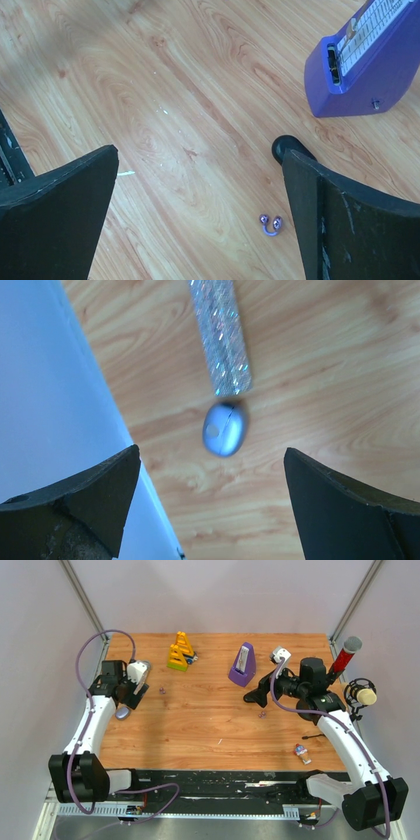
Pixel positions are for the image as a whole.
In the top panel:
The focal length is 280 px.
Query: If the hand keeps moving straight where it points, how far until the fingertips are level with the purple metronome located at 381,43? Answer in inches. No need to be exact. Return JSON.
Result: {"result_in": 5}
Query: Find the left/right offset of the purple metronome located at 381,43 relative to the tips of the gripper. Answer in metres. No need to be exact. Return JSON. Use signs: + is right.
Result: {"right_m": 0.16}
